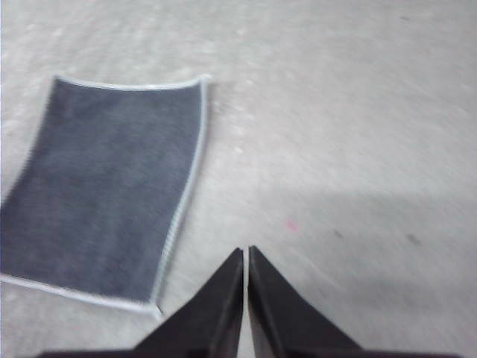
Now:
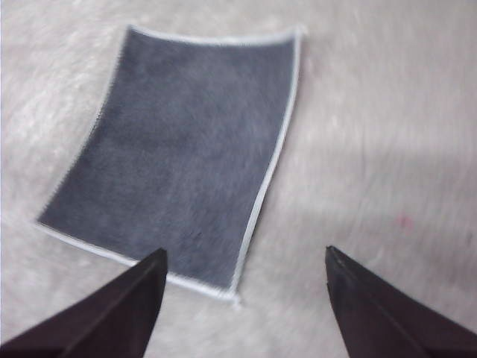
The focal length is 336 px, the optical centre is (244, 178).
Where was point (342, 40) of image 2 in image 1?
[242, 85]
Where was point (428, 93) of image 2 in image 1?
[306, 124]
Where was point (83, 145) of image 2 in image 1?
[11, 186]
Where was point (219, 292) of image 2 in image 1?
[140, 306]
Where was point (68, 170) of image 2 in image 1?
out of view
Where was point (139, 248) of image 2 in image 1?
[66, 276]
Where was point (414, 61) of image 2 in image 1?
[296, 100]
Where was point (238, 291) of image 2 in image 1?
[158, 303]
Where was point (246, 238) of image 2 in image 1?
[164, 255]
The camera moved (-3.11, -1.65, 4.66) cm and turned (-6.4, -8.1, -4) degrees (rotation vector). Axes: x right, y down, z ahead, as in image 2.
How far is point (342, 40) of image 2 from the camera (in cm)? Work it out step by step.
In image 1: (242, 85)
Lens distortion: small
Corrected for the turn = (242, 85) rotated by (6.4, 8.1, 4) degrees = (299, 44)
Shift in x = 299 - 342 = -43 px
Pixels from centre = 299 - 244 = 55 px
Depth = (focal length · move right - pixels from centre · move ahead) / shift = (336 · (-3.11) - 55 · 4.66) / (-43) = (-1044.96 - 256.3) / (-43) = -1301.26 / (-43) = 30.3 cm
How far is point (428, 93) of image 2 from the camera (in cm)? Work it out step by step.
In image 1: (306, 124)
Lens distortion: small
Corrected for the turn = (306, 124) rotated by (6.4, 8.1, 4) degrees = (364, 88)
Shift in x = 364 - 428 = -64 px
Pixels from centre = 364 - 244 = 120 px
Depth = (focal length · move right - pixels from centre · move ahead) / shift = (336 · (-3.11) - 120 · 4.66) / (-64) = (-1044.96 - 559.2) / (-64) = -1604.16 / (-64) = 25.1 cm
